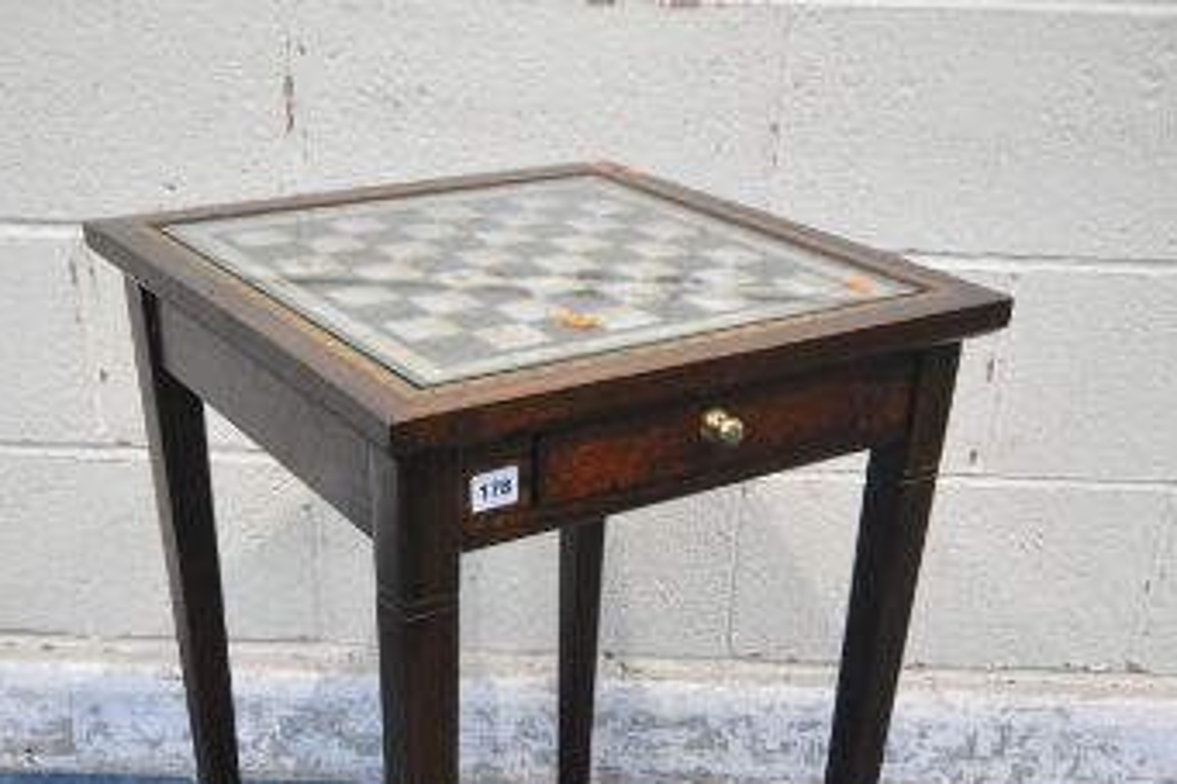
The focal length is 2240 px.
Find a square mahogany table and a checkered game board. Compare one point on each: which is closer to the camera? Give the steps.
Square mahogany table: pixel (533, 436), depth ≈ 151.3 cm
Checkered game board: pixel (519, 274), depth ≈ 168.6 cm
Comparison: 151.3 < 168.6
Closer: square mahogany table
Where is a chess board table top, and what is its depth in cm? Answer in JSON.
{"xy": [529, 291], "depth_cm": 164.6}
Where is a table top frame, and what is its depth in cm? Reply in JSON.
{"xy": [564, 378], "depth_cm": 149.3}
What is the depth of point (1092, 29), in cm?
207.4
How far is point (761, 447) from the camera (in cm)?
163.5
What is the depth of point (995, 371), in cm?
223.8
